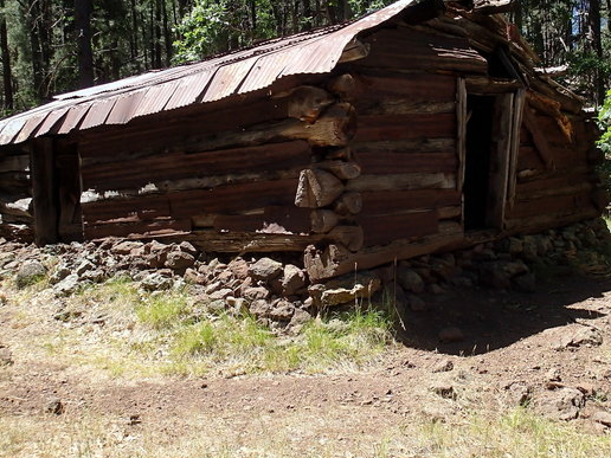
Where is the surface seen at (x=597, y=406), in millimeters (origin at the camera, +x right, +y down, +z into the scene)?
(2024, 1231, 3942)

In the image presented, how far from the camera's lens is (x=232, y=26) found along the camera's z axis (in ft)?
51.1

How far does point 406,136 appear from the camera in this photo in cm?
619

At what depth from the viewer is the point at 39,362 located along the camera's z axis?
557 centimetres

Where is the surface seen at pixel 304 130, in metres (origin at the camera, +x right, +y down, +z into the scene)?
(0.00, -0.94, 5.55)

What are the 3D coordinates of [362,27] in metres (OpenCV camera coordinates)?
(0.53, -1.86, 5.28)

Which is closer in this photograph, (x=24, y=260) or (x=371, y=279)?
(x=371, y=279)

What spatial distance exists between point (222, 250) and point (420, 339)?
8.02ft

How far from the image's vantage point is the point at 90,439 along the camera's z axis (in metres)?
3.91

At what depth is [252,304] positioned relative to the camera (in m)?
5.86

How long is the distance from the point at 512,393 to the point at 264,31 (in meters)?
14.9

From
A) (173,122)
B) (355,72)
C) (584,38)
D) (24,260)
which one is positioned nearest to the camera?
(355,72)

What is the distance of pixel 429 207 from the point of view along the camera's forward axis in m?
6.44

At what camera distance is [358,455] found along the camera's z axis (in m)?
3.55

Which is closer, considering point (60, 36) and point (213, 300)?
point (213, 300)

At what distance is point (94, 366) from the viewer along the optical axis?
5.43 metres

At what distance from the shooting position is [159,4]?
90.5ft

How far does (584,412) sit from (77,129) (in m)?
6.68

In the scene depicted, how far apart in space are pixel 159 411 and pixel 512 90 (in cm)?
565

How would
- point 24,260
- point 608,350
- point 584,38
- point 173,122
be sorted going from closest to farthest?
point 608,350 < point 173,122 < point 24,260 < point 584,38

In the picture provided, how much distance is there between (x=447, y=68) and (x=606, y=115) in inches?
157

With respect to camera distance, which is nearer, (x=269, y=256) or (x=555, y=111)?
(x=269, y=256)

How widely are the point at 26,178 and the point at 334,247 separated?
21.5 feet
